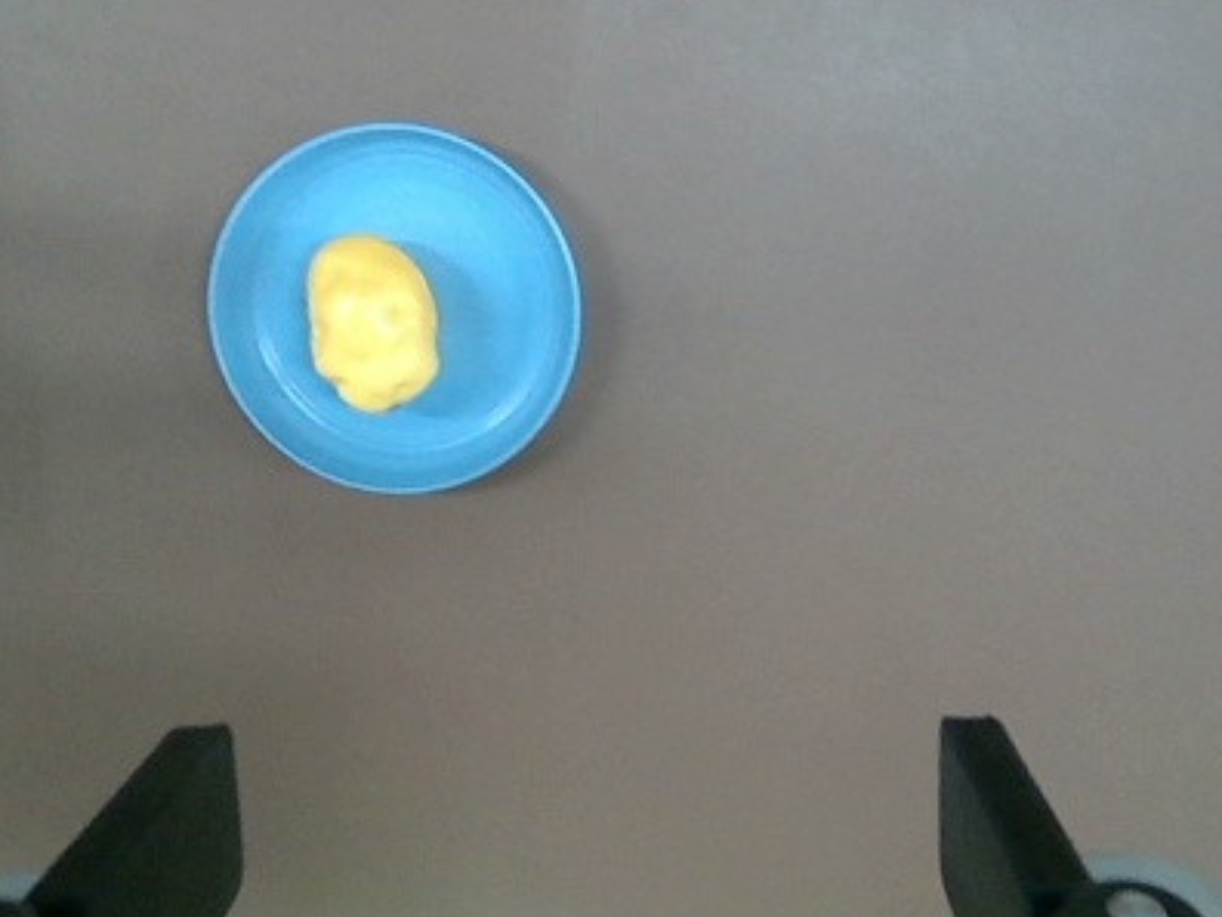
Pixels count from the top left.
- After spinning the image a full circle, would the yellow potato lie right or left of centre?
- Left
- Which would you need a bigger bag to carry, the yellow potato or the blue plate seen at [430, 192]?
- The blue plate
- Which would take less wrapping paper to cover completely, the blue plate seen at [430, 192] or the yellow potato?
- The yellow potato
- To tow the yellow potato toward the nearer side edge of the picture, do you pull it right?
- No
